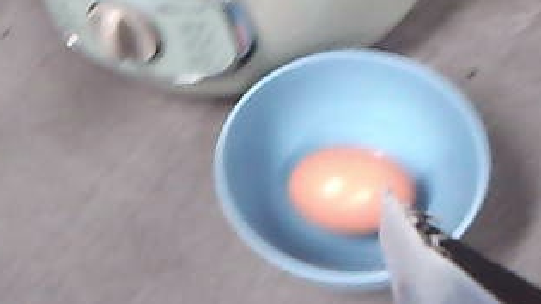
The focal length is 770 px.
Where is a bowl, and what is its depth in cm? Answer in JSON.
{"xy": [371, 98], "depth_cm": 39.5}
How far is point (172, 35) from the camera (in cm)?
37.5
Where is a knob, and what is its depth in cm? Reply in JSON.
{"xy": [124, 33], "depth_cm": 37.7}
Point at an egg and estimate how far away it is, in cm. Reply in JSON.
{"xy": [337, 184], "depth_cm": 36.6}
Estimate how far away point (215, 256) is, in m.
0.398
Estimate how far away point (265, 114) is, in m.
0.393
